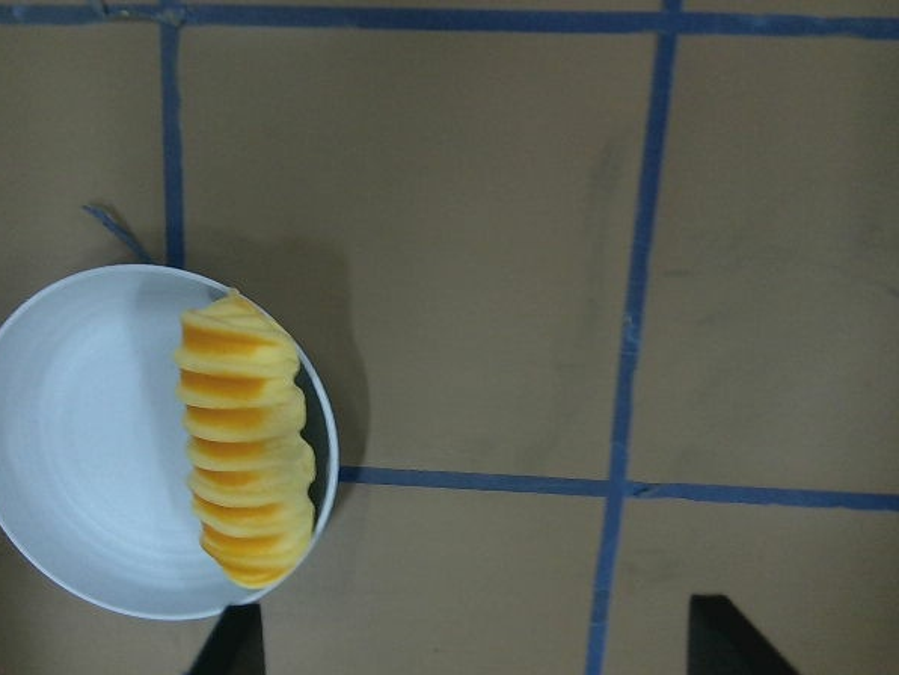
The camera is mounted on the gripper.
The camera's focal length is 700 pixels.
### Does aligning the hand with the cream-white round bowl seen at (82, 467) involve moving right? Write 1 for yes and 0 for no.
0

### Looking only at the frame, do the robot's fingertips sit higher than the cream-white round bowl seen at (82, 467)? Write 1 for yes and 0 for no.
0.

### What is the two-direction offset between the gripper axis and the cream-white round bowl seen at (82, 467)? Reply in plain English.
The in-plane displacement from the gripper axis to the cream-white round bowl seen at (82, 467) amounts to 21.1 cm to the left and 3.2 cm down.

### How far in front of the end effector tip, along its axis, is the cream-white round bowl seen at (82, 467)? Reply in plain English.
The forward offset of the cream-white round bowl seen at (82, 467) from the gripper's fingertips along the tool axis is 25.0 cm.

